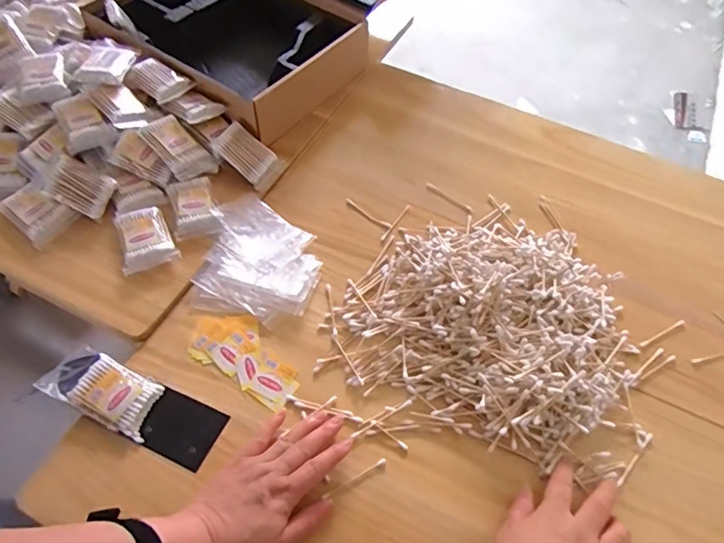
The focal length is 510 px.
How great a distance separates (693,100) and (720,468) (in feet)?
5.48

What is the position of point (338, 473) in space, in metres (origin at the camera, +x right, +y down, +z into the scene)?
(-0.023, 0.195, 0.495)

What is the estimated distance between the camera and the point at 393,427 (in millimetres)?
520

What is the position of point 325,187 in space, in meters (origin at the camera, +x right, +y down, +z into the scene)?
(-0.050, -0.117, 0.710)

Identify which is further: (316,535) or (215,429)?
(215,429)

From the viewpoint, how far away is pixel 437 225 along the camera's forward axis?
0.68 meters

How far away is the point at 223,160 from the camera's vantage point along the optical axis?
705mm

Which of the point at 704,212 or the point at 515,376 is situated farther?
the point at 704,212

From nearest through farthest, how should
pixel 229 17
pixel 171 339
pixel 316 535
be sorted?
pixel 316 535 < pixel 171 339 < pixel 229 17

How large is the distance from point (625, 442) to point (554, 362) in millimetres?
112

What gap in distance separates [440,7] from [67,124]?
1489 millimetres

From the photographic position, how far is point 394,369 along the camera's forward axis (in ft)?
1.80

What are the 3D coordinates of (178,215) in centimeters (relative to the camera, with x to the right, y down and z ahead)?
(-22.7, -6.9, 63.4)

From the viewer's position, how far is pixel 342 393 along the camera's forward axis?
54.0 cm

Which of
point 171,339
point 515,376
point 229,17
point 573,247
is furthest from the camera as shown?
point 229,17

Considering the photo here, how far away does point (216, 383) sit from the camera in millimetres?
545

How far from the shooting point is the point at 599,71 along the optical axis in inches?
73.44

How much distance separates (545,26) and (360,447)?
6.530ft

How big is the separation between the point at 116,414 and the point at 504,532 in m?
0.38

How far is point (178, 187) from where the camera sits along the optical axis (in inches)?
26.20

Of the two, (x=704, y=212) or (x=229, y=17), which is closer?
(x=704, y=212)

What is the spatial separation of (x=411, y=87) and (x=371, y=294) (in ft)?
1.39

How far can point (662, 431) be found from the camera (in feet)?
1.76
